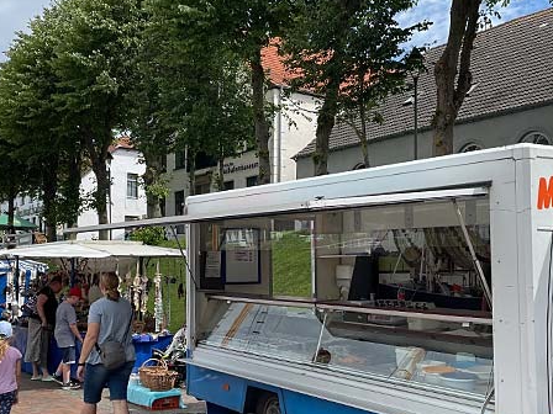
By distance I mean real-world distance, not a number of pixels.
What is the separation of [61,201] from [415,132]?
625 inches

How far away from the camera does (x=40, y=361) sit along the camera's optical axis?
11.8m

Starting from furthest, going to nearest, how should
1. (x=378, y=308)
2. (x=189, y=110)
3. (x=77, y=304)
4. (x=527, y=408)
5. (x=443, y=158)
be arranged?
(x=189, y=110) > (x=77, y=304) > (x=378, y=308) > (x=443, y=158) > (x=527, y=408)

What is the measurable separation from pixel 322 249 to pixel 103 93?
18.0m

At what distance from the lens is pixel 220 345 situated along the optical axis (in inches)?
323

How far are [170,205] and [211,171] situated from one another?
6.54m

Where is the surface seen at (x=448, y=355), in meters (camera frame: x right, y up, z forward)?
(1.43, -1.24, 6.02)

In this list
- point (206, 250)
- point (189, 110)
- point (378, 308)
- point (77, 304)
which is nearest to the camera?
point (378, 308)

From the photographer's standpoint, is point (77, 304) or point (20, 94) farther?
point (20, 94)

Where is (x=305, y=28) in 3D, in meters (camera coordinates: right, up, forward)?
(0.62, 3.86, 15.89)

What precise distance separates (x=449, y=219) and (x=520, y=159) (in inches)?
56.5

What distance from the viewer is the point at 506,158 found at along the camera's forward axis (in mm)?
4902

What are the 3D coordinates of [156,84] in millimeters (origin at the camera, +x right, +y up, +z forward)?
(-3761, 3827, 22558)

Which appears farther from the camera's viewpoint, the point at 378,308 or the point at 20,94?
the point at 20,94

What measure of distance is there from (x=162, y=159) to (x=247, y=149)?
6.86 m

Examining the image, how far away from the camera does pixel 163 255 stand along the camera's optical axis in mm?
11903

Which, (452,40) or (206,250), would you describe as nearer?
(206,250)

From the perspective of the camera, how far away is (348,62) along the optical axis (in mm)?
16118

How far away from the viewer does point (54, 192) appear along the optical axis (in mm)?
34226

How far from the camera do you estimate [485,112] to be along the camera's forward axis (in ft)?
76.6

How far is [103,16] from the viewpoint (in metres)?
23.9

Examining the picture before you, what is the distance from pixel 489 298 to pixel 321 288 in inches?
110

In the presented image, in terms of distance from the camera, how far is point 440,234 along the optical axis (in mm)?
6539
